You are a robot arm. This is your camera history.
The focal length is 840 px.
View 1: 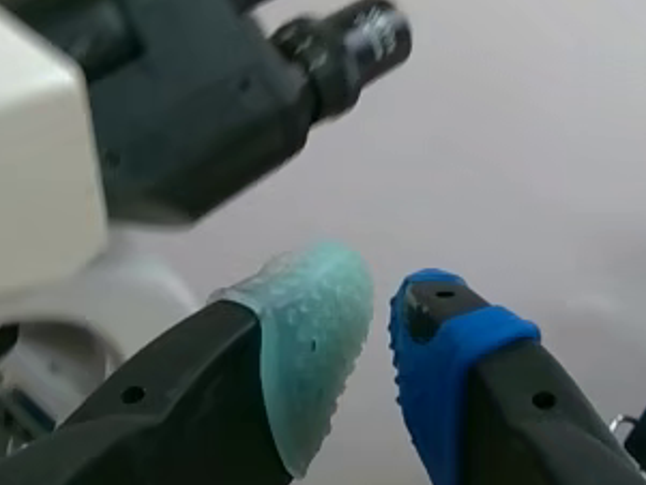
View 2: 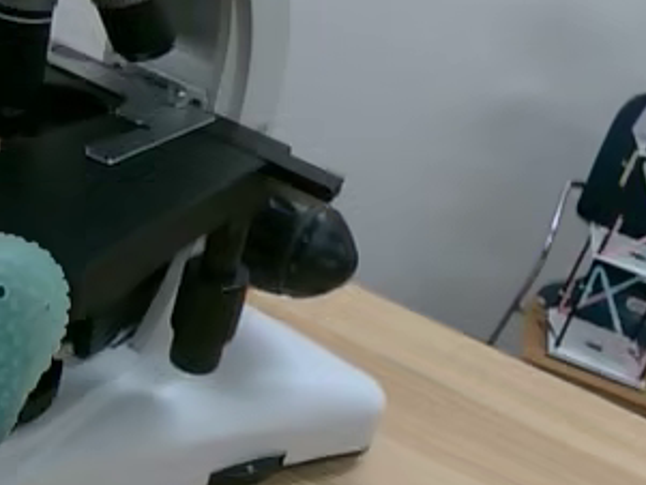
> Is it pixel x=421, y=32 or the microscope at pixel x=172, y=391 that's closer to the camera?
The microscope at pixel x=172, y=391.
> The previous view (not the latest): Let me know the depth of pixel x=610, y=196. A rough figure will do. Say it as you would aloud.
Four feet.
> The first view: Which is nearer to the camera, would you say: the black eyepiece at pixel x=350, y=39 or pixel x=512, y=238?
The black eyepiece at pixel x=350, y=39.
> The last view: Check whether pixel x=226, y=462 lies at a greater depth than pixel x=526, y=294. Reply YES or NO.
NO.
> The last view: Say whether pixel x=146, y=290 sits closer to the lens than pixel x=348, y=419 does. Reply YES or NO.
YES.
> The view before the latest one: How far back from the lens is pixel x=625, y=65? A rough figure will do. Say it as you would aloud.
Four feet.
